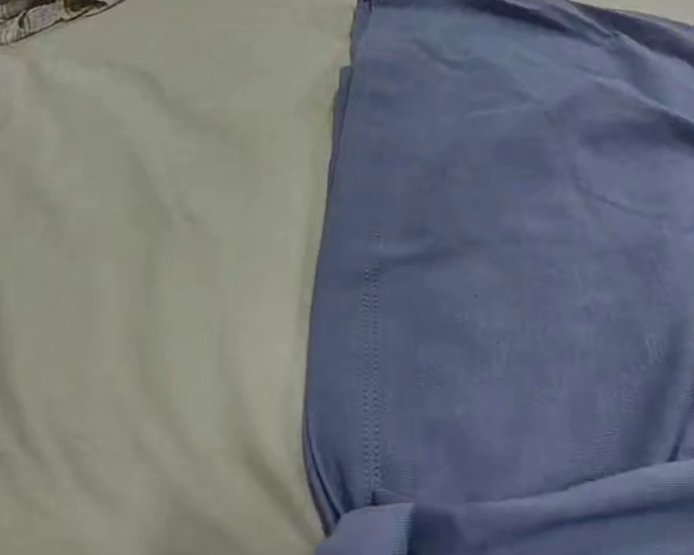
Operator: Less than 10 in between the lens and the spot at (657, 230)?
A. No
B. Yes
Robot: B
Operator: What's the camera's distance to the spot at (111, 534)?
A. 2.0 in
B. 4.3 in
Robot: B
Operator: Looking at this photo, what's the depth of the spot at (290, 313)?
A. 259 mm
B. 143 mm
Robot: B
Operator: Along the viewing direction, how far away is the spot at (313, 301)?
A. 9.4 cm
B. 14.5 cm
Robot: B
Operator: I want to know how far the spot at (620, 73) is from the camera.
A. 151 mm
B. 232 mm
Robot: B
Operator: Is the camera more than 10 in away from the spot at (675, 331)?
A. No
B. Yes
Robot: A
